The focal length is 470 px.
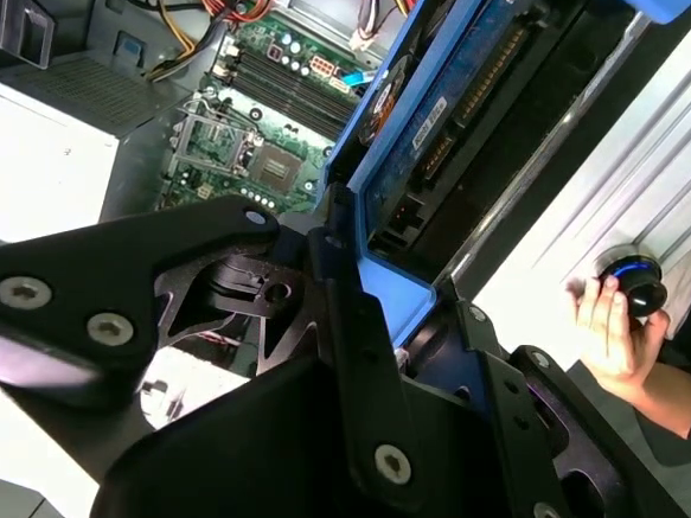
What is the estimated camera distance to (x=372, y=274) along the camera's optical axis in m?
0.132

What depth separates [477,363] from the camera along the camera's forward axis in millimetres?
103

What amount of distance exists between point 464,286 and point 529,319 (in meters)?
0.264

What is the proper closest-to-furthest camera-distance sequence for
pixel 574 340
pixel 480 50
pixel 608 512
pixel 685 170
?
1. pixel 608 512
2. pixel 480 50
3. pixel 685 170
4. pixel 574 340

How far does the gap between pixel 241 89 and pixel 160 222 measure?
1.147 ft

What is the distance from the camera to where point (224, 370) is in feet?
1.222

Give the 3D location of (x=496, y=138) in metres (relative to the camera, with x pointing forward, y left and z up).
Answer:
(0.125, -0.040, 0.032)

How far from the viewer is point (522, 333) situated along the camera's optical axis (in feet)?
1.822

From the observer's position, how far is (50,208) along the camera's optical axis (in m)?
0.323

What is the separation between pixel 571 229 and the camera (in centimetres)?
49.0

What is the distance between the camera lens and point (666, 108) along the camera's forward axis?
42.7 cm

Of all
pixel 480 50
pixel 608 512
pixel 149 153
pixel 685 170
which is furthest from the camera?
pixel 685 170

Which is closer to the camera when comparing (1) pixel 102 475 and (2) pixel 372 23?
(1) pixel 102 475

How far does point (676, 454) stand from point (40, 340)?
1.047 m

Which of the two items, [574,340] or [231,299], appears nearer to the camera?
[231,299]

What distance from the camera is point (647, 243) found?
49.4 cm

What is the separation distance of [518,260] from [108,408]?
0.496m

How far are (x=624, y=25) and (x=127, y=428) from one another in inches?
5.19

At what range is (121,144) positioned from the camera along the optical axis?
0.998 ft

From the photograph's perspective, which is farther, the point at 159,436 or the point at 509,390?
the point at 509,390

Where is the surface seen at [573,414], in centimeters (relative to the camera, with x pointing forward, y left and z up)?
(10.6, -5.2, -3.6)

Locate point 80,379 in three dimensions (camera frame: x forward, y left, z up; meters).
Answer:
(0.063, 0.036, -0.016)

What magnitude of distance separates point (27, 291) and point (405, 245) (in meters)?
0.098
